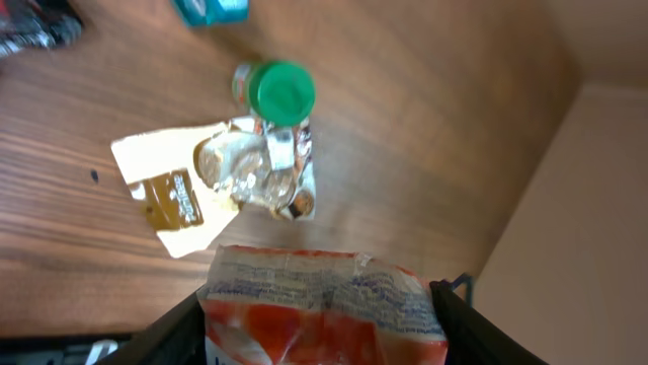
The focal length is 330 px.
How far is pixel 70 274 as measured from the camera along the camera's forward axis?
35.5cm

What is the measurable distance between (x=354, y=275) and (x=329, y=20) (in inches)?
16.15

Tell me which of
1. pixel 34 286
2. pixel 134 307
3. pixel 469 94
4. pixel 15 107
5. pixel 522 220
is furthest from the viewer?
pixel 522 220

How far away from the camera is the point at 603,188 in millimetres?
770

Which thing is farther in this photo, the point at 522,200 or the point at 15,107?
the point at 522,200

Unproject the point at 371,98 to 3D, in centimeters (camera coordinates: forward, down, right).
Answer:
(49.9, -12.8, 7.1)

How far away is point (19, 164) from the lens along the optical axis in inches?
11.85

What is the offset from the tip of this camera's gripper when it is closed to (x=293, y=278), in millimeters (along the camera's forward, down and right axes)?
(-15, -11, -7)

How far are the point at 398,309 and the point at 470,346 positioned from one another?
0.61 inches

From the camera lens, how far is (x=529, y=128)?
31.29 inches

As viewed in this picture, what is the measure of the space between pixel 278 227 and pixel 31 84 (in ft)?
1.04

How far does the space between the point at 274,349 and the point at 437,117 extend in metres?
0.59

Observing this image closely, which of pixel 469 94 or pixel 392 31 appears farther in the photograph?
pixel 469 94

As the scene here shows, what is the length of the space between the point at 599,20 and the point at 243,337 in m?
0.87

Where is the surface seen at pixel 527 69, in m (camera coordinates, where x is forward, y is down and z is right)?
(0.706, -0.246, 0.439)

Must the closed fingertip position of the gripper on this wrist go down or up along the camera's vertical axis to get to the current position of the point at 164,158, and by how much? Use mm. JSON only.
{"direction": "up", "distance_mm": 60}

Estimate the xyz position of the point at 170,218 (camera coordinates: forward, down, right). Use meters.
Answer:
(0.369, 0.040, -0.173)

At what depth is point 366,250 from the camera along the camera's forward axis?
61.6 cm

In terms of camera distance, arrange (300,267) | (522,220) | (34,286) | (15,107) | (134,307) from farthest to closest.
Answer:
(522,220)
(134,307)
(34,286)
(15,107)
(300,267)

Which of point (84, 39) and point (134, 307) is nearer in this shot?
point (84, 39)

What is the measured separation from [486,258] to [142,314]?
33.40 inches

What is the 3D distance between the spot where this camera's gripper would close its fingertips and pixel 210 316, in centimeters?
3.2

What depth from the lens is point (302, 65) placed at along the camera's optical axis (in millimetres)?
420

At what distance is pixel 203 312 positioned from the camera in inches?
3.16

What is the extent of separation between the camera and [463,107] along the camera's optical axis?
2.062ft

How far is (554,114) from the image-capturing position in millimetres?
845

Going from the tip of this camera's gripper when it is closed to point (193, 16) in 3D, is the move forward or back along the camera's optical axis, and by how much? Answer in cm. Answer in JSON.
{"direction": "forward", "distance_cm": 20.4}
